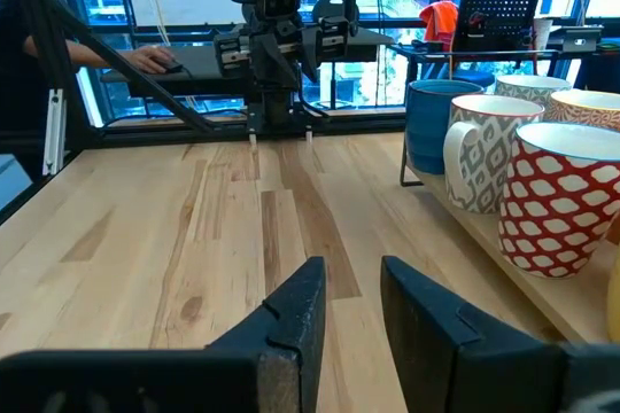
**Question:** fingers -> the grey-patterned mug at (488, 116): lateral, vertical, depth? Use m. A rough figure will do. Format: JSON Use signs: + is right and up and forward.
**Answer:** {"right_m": 0.14, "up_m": 0.02, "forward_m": 0.24}

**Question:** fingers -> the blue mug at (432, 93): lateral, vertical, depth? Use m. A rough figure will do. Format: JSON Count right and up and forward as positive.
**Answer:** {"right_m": 0.11, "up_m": 0.03, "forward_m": 0.34}

